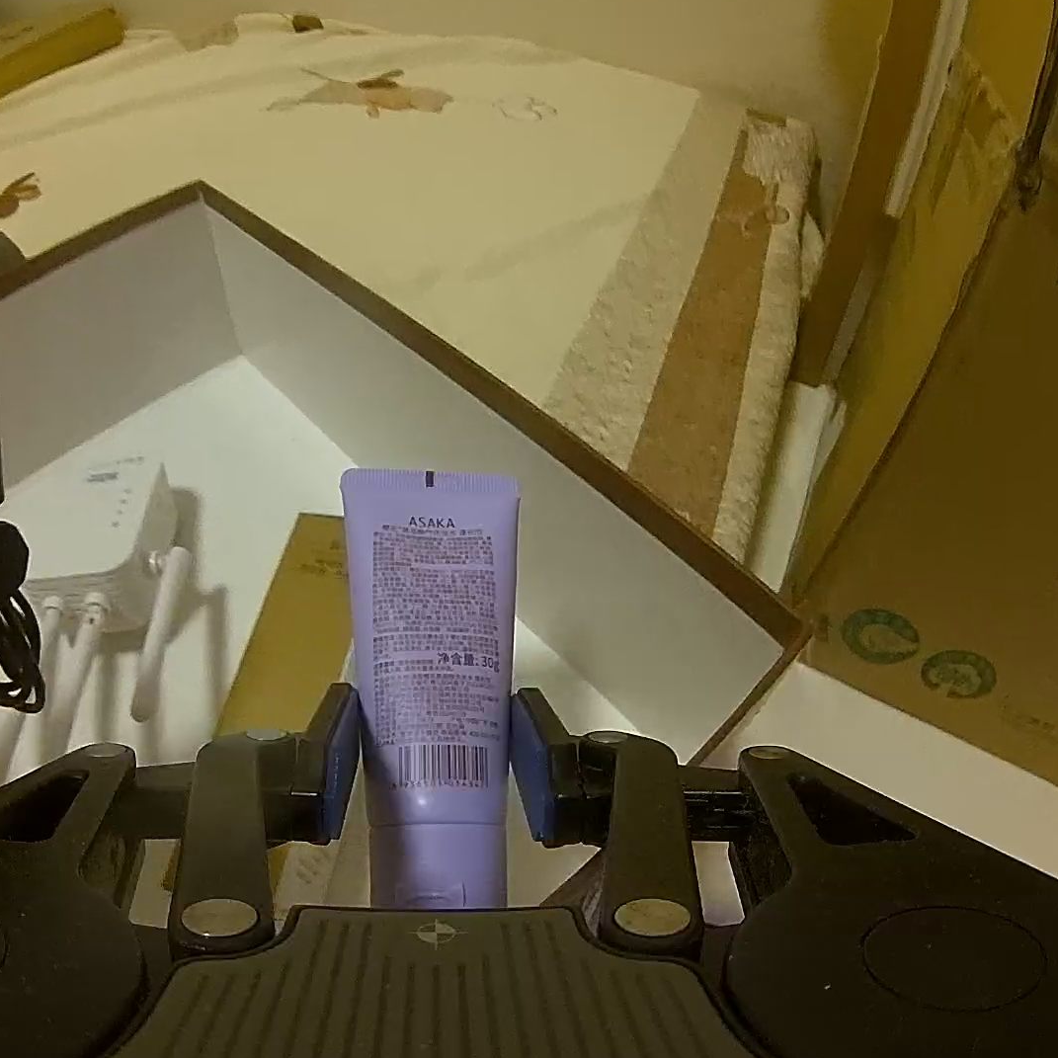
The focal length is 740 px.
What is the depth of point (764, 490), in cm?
39.5
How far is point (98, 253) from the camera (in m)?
0.319
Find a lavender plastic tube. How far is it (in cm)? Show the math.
Pixel: (434, 541)
Edge pixels: (359, 689), (510, 689)
Size in the image = 510 - 359 = 151 px
Actual size: about 2.8 cm
Distance = focal length * actual size / size in the image = 740 * 2.8 / 151 = 13.7 cm
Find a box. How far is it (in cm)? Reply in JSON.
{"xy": [1010, 563], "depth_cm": 22.9}
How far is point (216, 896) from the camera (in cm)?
6.1
